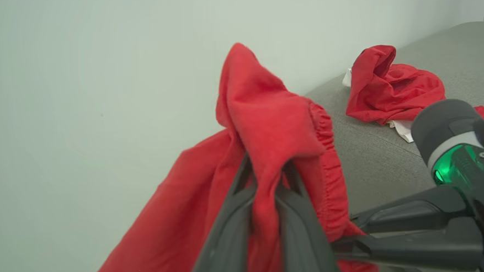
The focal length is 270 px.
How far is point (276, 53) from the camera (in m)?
0.633
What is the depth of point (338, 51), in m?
0.770
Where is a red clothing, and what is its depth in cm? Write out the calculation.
Location: (394, 90)
Endpoints: (351, 80), (444, 92)
Size in the image = √((444 − 351)² + (92 − 80)²) = 94 px
Actual size ≈ 16.3 cm
Depth = focal length × actual size ÷ size in the image = 270 × 16.3 ÷ 94 = 46.8 cm
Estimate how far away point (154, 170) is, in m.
0.552
